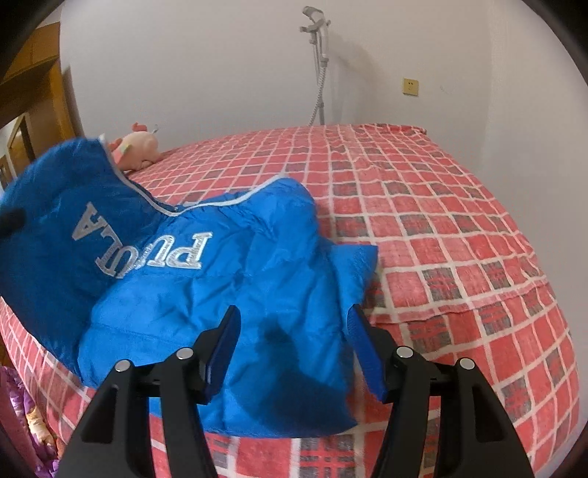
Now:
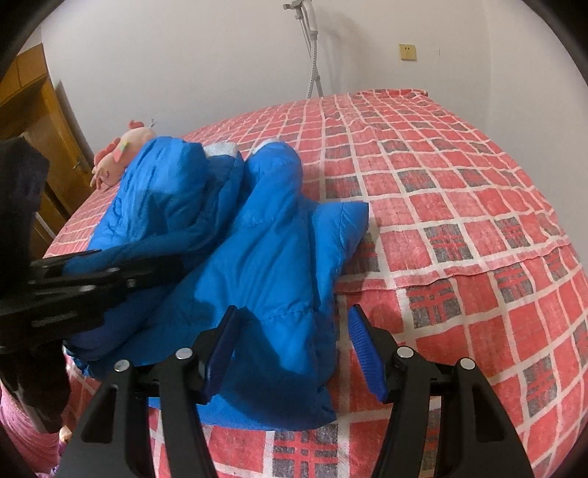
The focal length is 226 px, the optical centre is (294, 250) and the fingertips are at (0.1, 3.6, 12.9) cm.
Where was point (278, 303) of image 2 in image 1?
[314, 329]
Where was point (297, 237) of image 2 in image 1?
[325, 274]
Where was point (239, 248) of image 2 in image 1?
[275, 280]
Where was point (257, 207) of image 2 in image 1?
[290, 246]
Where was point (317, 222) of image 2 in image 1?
[337, 262]
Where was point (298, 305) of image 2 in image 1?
[331, 327]
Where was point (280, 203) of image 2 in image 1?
[307, 243]
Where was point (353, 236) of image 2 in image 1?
[369, 278]
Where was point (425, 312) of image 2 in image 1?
[422, 342]
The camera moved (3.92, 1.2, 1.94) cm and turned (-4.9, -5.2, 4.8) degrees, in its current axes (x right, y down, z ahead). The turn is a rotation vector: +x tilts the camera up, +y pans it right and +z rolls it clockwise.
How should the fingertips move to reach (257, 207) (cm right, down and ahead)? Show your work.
In image 1: (290, 246)
Lens distortion: small
Corrected for the turn = (290, 246) rotated by (4.9, 5.2, -4.8) degrees = (309, 226)
Shift in x = 309 − 257 = 52 px
Pixels from centre = 309 − 294 = 15 px
Depth = (focal length × move right − pixels from centre × move ahead) ÷ shift = (226 × 3.92 − 15 × 1.94) ÷ 52 = (885.92 − 29.1) ÷ 52 = 856.82 ÷ 52 = 16.5 cm
Right of the camera = (x − centre x) × depth ÷ focal length = (257 − 294) × 16.5 ÷ 226 = -2.7 cm
Down from the camera = (y − centre y) × depth ÷ focal length = (207 − 250) × 16.5 ÷ 226 = -3.1 cm
From the fingertips = (right, down, depth) − fingertips = (-2.7, -3.1, 16.5) − (0.1, 3.6, 12.9) = (-2.8, -6.7, 3.6) cm
Is that point where the fingertips would close? no
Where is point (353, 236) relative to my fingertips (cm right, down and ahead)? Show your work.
In image 1: (369, 278)
Lens distortion: too large to triangulate
Estimated depth ≈ 15.9 cm
Right of the camera = (x − centre x) × depth ÷ focal length = (353 − 294) × 15.9 ÷ 226 = 4.2 cm
Down from the camera = (y − centre y) × depth ÷ focal length = (236 − 250) × 15.9 ÷ 226 = -1.0 cm
From the fingertips = (right, down, depth) − fingertips = (4.2, -1.0, 15.9) − (0.1, 3.6, 12.9) = (4.1, -4.6, 3.0) cm
Is that point where the fingertips would close? no
